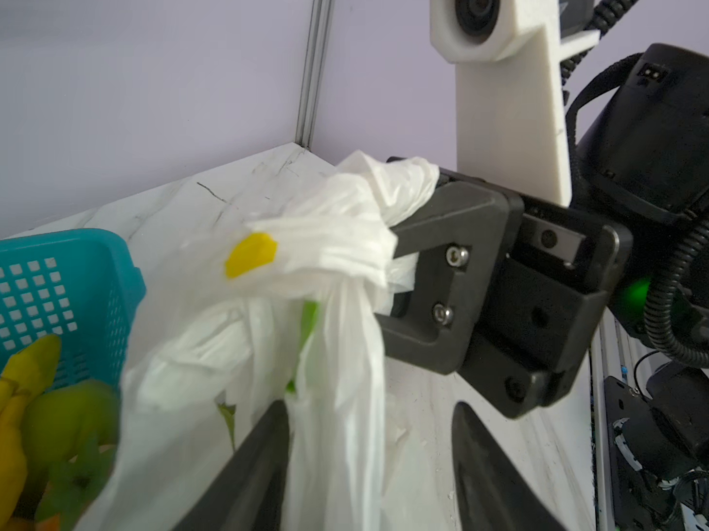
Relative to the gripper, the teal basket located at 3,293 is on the left.
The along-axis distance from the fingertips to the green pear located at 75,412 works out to nine centimetres.
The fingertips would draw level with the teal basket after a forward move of seventeen centimetres.
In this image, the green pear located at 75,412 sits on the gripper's left.
